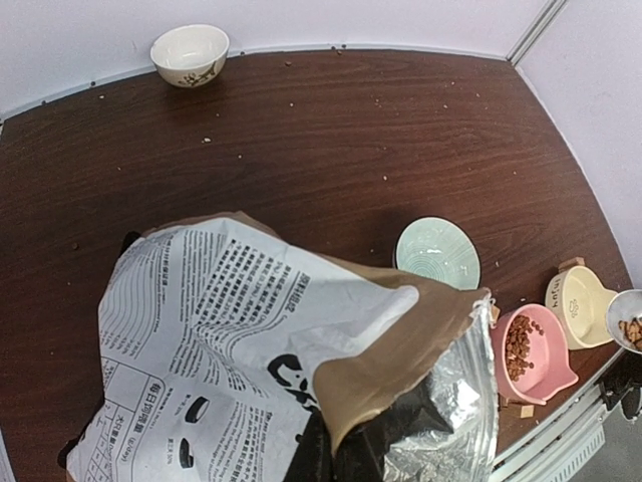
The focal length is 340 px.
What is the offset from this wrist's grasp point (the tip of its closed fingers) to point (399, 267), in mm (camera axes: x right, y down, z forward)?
(77, -35, 276)

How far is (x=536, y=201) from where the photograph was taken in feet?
1.714

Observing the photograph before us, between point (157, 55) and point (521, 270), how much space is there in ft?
2.087

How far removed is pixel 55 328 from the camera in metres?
0.299

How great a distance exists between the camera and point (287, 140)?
45.1cm

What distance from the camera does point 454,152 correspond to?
51.4cm

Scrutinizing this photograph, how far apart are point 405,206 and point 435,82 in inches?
12.02

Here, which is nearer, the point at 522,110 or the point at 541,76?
the point at 522,110

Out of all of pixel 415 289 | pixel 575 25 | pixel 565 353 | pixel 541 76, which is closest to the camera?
pixel 415 289

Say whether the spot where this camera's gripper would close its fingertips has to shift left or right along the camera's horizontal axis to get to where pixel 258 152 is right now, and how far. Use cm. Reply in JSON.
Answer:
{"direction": "left", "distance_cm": 9.7}

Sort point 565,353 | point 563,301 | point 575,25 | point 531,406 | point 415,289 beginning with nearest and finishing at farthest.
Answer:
point 415,289 → point 531,406 → point 565,353 → point 563,301 → point 575,25

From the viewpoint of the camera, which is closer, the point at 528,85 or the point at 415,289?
the point at 415,289

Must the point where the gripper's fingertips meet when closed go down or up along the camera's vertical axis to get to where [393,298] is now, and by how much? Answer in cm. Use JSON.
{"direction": "up", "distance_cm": 3.4}

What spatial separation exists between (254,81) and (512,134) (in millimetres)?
490

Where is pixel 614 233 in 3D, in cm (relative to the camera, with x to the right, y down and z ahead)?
(63.1, -3.9, 56.5)

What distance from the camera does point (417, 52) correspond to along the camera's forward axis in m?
0.602

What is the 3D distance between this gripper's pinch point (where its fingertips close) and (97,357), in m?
0.339

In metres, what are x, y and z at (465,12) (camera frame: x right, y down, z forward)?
(0.290, -0.507, 0.557)

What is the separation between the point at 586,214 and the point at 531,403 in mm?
440

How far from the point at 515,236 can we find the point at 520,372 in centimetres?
21.5

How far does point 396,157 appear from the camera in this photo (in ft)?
1.575

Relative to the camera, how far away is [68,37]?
13.33 inches

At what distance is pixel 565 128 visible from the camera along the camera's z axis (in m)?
0.645

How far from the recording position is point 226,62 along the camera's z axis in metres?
0.485

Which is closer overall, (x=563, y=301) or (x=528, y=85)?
(x=563, y=301)

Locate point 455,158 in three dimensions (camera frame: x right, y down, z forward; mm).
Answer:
(205, -150, 509)

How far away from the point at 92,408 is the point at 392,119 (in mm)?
572
